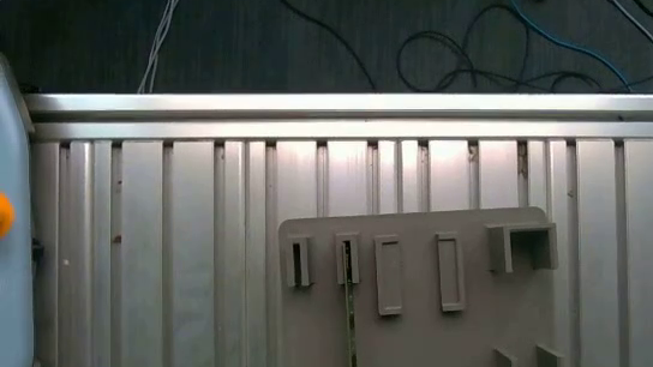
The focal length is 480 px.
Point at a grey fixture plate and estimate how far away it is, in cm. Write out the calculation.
Position in the image: (454, 284)
Opposite edges: (286, 360), (550, 349)
Size in the image = sqrt((550 - 286)**2 + (360 - 349)**2) = 264 px
Physical size ~ 19.8 cm
Depth = focal length * physical size / size in the image = 480 * 19.8 / 264 = 36.0 cm
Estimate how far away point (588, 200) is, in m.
0.380
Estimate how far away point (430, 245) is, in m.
0.365
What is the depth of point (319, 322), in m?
0.361
